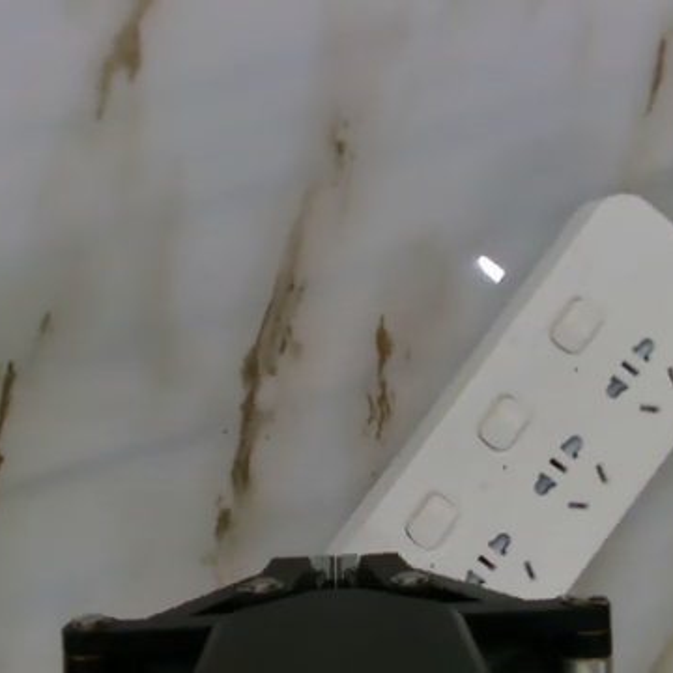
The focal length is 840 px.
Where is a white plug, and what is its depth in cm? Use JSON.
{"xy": [552, 429], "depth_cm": 29.6}
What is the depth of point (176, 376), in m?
0.31
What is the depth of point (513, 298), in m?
0.32
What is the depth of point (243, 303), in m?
0.31
